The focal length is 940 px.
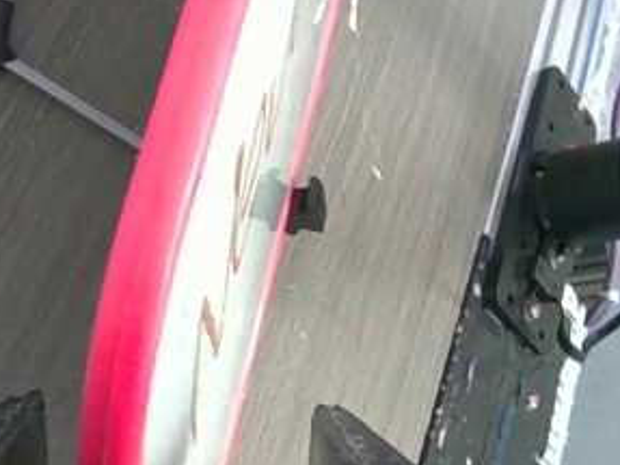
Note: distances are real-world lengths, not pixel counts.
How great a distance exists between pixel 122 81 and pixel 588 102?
44.4 cm

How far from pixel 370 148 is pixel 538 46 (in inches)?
9.10

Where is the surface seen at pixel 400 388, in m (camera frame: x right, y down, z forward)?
(0.046, 0.082, 0.496)

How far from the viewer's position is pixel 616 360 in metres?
0.689

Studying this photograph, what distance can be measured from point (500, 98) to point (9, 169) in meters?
0.380

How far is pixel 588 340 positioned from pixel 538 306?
7.2cm

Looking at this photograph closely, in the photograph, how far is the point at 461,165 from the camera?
0.580 m

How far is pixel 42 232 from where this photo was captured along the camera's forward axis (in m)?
0.343

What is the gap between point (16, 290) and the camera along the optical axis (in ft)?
1.081

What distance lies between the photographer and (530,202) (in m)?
0.613

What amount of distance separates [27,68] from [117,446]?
27.2 cm

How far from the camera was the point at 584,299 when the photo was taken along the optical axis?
65.8 centimetres

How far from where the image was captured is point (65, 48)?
367 millimetres

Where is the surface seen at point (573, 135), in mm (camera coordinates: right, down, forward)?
(178, -65, 676)

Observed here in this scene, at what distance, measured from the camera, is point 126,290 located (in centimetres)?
10.7

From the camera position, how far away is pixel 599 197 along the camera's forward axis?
1.944ft

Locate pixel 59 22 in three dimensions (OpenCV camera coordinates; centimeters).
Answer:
(-10.0, -8.3, 36.7)
